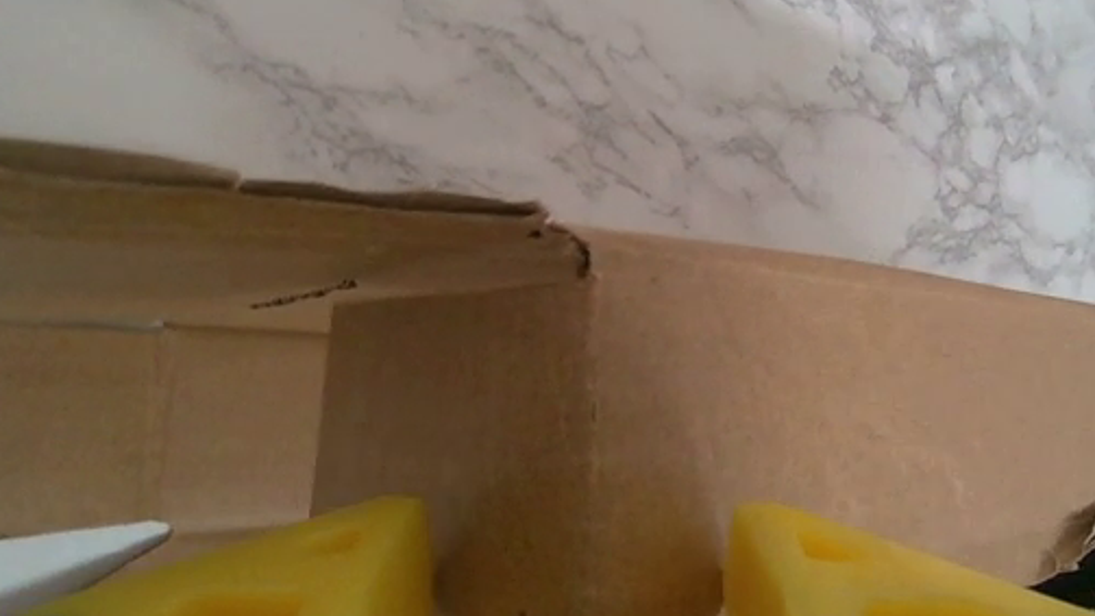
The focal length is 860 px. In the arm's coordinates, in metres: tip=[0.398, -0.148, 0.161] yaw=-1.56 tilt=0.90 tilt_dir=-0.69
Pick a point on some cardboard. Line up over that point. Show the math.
Cardboard: pixel (584, 390)
Going straight down, the gripper lands at: (582, 544)
Gap right in the picture ≈ -0.008 m
Gap up in the picture ≈ 0.017 m
Picture right, in the arm's axes = (cos(yaw), sin(yaw)) = (cos(-1.56), sin(-1.56)) = (0.011, -1.000)
Picture up, in the arm's axes = (-sin(yaw), cos(yaw)) = (1.000, 0.011)
Move = gap right * picture right + gap up * picture up = -0.008 * (0.011, -1.000) + 0.017 * (1.000, 0.011) = (0.017, 0.008) m
Goal = tip + move = (0.398, -0.148) + (0.017, 0.008) = (0.415, -0.140) m
Length of the move = sqrt(0.017^2 + 0.008^2) = 0.019 m
Lined up to begin with (within 0.02 m)? 0.019 < 0.02, so yes
